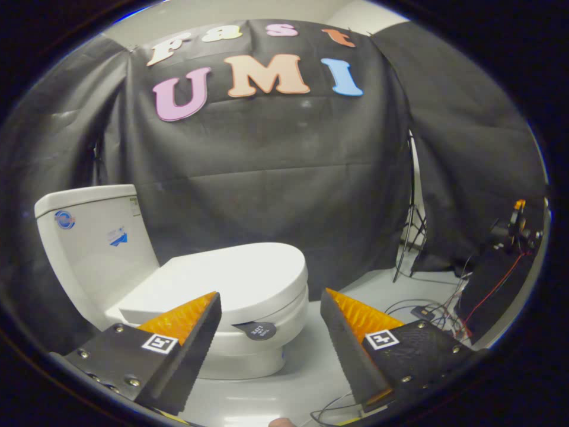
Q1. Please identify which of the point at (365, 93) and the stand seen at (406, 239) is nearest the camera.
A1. point at (365, 93)

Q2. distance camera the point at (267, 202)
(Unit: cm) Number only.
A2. 80

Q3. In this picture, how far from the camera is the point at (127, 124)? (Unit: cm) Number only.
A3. 63

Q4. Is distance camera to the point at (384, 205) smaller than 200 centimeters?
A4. yes

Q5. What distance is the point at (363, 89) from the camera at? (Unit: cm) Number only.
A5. 72

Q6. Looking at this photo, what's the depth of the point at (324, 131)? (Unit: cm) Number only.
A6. 77

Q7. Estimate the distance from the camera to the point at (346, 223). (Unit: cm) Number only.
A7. 84

